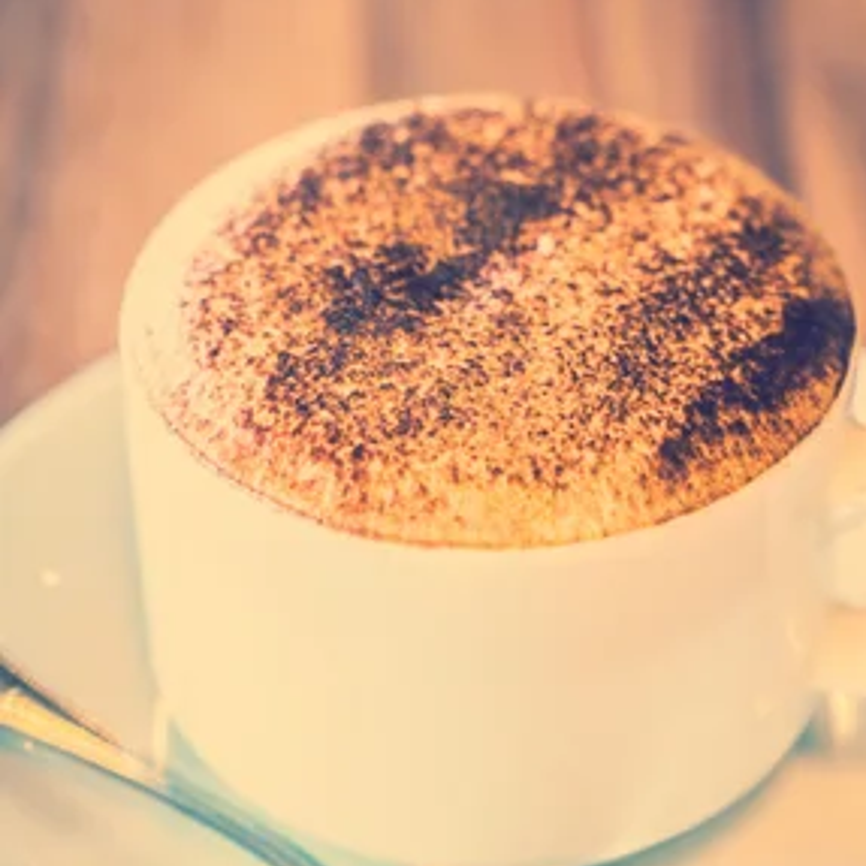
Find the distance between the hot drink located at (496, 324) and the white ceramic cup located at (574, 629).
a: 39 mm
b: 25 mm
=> a
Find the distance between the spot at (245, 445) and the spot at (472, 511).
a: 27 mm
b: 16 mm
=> a
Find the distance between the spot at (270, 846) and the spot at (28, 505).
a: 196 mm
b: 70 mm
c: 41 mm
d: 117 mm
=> b
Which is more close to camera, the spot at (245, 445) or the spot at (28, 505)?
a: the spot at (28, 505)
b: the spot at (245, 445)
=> b
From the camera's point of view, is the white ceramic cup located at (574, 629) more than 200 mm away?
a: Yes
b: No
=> a
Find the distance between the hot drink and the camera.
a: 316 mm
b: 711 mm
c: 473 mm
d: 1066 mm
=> a
